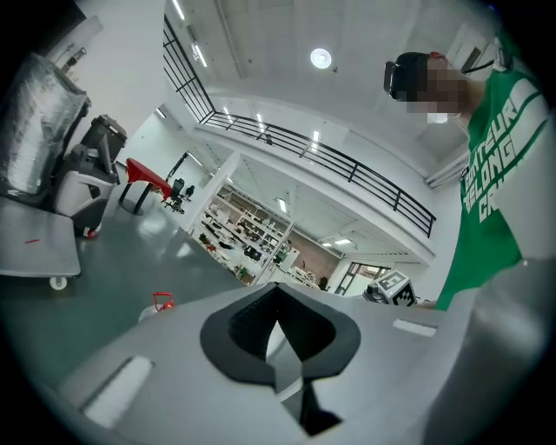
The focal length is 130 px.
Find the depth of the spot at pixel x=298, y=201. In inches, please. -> 179.9 in.
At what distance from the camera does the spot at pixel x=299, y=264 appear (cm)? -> 725.2 cm.
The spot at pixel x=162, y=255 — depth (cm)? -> 148.5 cm.
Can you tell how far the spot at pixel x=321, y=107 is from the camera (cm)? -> 325.2 cm.
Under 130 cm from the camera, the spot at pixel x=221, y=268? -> No.
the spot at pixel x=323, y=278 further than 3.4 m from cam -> Yes.
